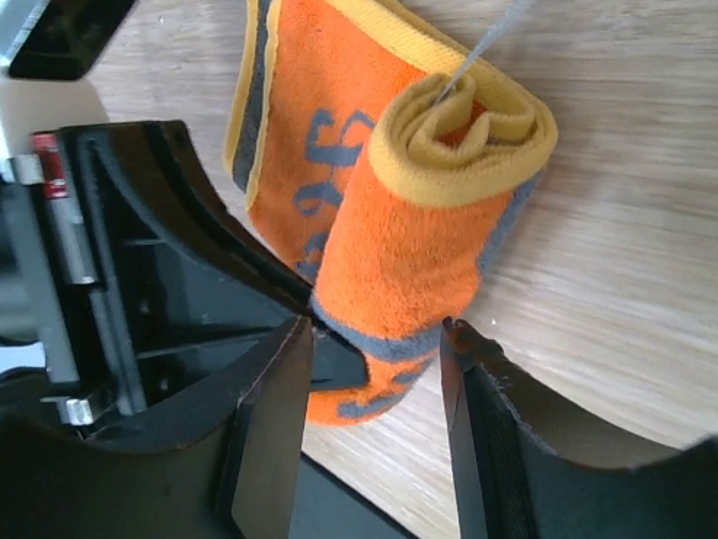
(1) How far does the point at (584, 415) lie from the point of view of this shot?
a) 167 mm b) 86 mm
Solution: b)
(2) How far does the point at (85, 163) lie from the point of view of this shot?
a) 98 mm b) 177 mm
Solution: b)
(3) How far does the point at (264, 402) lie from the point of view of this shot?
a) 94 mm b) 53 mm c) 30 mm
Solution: a)
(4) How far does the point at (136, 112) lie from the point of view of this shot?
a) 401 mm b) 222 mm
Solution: a)
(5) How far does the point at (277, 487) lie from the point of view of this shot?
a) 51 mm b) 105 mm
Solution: b)
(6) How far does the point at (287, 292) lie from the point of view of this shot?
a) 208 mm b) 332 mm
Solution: a)
